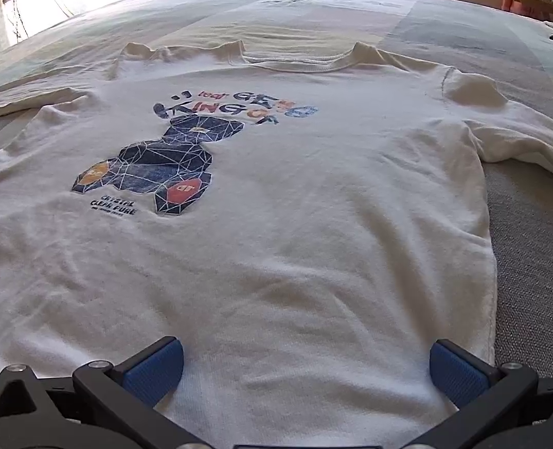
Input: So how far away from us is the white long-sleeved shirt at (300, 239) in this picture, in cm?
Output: 18.6
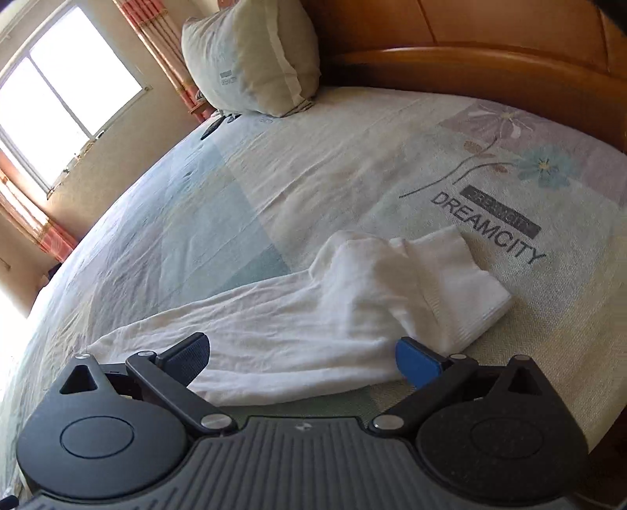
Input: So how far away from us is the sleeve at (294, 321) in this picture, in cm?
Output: 21.6
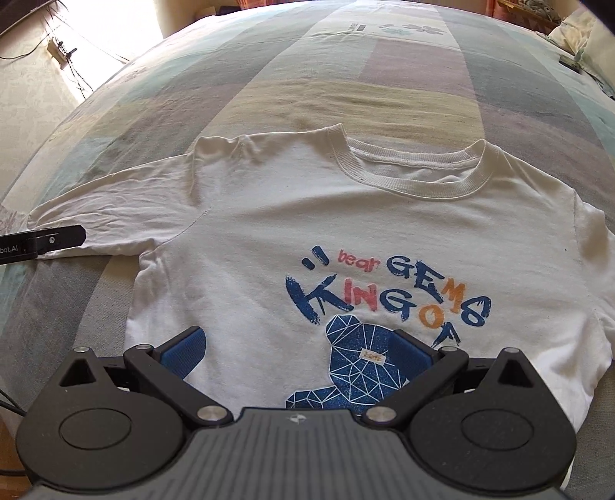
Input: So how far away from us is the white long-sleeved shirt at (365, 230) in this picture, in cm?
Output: 22.0
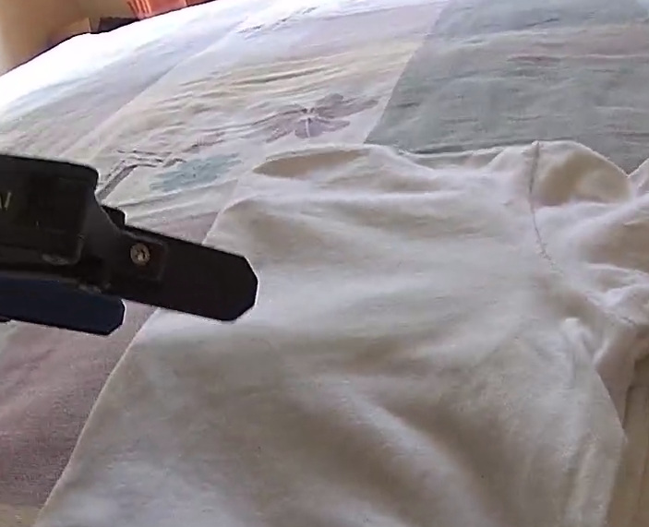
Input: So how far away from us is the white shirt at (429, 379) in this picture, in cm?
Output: 21.1
